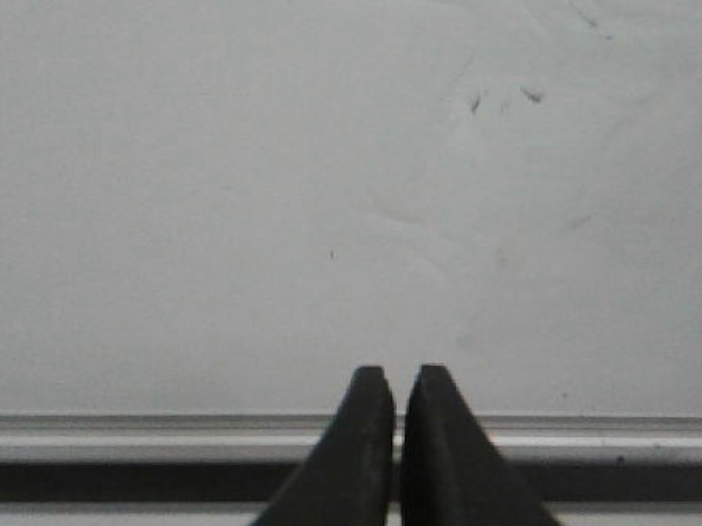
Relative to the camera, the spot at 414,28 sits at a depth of 214 millimetres.
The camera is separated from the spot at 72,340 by 264 millimetres.
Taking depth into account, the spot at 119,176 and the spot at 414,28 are 99 millimetres apart.
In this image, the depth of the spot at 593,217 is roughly 240 millimetres.
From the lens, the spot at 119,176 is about 237 millimetres away.
